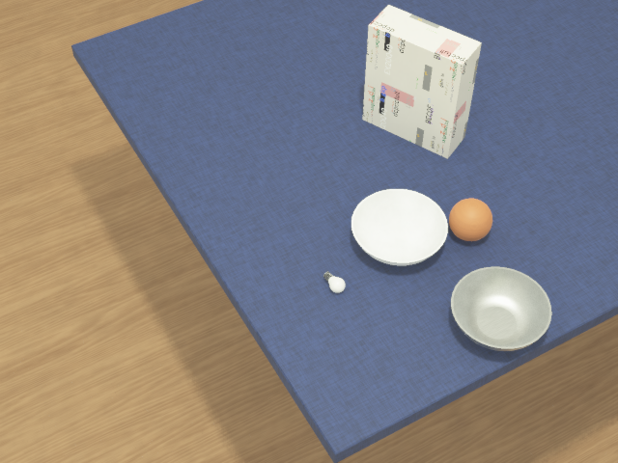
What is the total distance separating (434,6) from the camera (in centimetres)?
193.9

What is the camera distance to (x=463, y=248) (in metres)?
1.562

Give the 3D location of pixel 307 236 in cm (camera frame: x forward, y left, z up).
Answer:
(157.6, 0.2, -0.8)

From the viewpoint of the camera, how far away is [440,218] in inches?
61.15

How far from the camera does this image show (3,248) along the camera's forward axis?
7.697ft

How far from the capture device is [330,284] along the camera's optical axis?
149.7 cm

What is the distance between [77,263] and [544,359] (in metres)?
1.067

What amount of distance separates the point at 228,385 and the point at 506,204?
786 mm

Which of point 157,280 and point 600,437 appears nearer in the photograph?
point 600,437

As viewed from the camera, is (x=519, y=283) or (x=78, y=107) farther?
(x=78, y=107)

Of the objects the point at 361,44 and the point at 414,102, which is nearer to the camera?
the point at 414,102

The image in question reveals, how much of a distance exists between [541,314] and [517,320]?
38 millimetres

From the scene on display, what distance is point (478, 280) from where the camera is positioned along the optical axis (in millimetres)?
1486

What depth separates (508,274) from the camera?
4.869 feet

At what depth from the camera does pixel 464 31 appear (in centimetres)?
189.2

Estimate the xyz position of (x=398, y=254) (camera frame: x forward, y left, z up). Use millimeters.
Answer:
(1549, -137, -35)

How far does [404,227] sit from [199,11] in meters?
0.647
